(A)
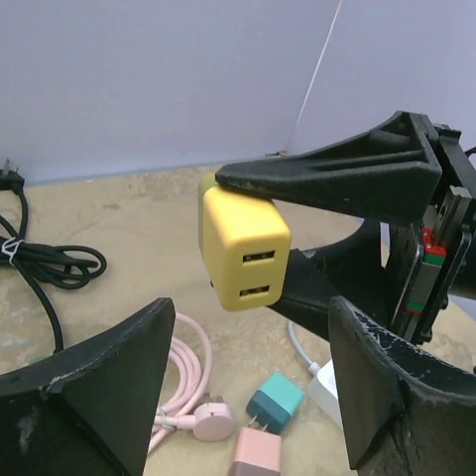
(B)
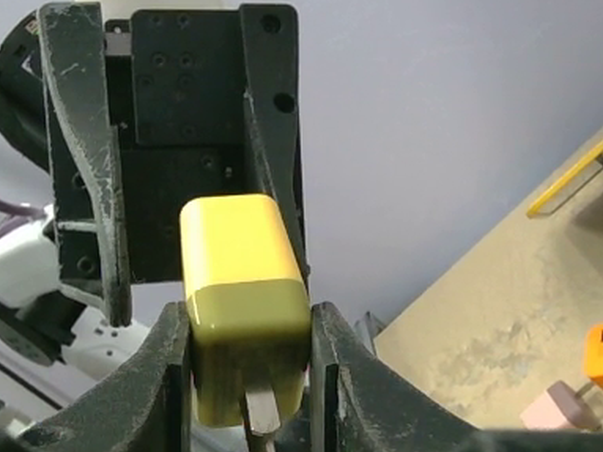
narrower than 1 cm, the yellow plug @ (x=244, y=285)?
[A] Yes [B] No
B
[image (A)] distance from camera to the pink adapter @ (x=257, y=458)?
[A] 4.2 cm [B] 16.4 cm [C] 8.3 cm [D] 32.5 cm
D
